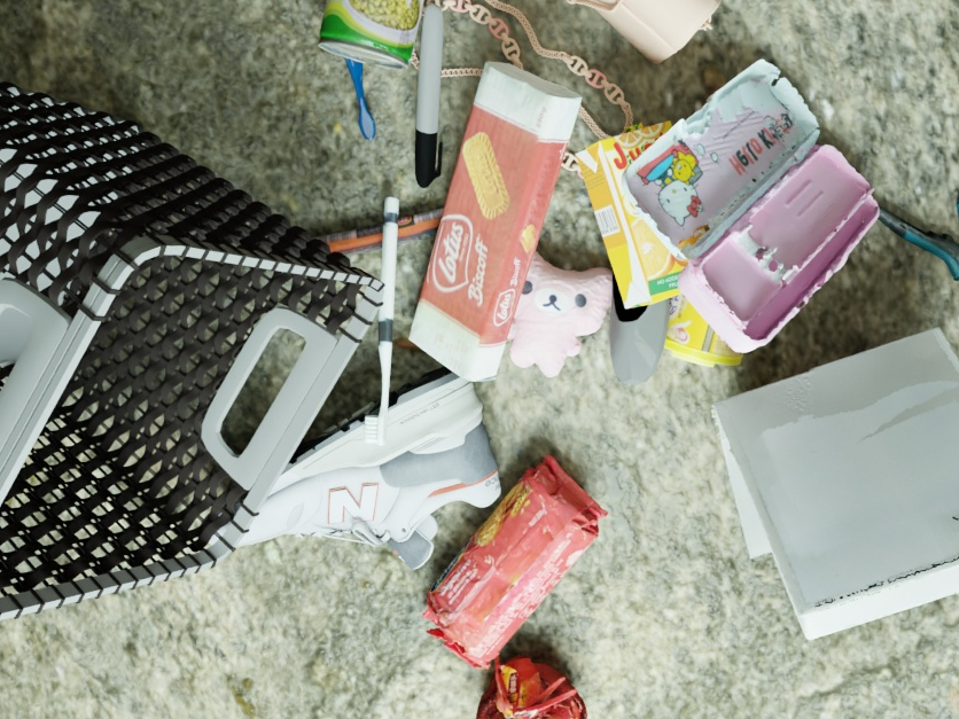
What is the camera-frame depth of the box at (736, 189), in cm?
74.0
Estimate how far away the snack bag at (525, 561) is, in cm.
82.8
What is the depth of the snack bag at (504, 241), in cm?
76.2
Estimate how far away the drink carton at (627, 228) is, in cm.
73.5
